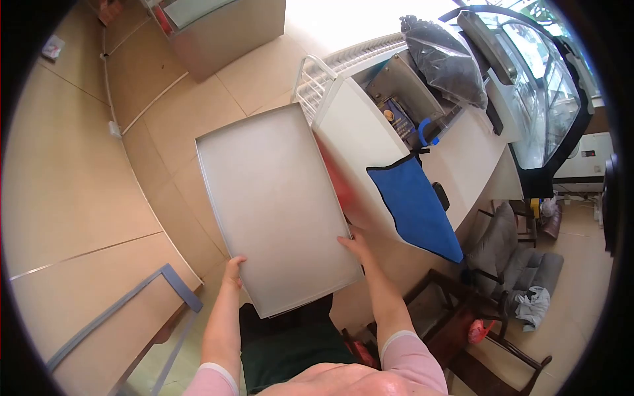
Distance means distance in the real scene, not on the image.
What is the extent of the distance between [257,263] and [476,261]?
125.7 cm

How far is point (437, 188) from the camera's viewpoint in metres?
0.399

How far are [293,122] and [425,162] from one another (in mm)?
398

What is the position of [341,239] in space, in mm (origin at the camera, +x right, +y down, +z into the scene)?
(97, 103, 610)

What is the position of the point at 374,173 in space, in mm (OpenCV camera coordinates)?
(146, -71, 438)

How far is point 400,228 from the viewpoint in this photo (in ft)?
1.632

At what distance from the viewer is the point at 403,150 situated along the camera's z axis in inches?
12.28

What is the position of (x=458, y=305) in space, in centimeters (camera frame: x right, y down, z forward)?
(92.6, 62.6, 89.3)

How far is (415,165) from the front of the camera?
31.2 centimetres

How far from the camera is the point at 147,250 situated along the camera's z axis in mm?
1014

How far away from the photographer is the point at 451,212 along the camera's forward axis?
1.376ft

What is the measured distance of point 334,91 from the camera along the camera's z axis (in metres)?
0.345

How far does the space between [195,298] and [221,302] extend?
0.664m

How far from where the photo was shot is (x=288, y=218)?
0.591m

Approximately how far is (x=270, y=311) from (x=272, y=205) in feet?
1.088

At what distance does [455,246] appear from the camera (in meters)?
0.333

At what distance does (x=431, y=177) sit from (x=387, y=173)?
0.124 metres
